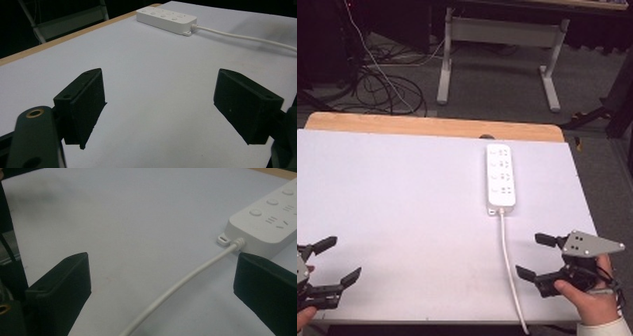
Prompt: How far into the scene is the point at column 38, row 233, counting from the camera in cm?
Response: Around 28.9 centimeters.

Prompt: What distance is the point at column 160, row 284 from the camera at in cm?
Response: Around 20.7 centimeters.

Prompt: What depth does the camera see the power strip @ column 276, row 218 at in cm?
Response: Around 22.9 centimeters.

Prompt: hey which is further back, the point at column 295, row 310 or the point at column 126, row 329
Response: The point at column 126, row 329.

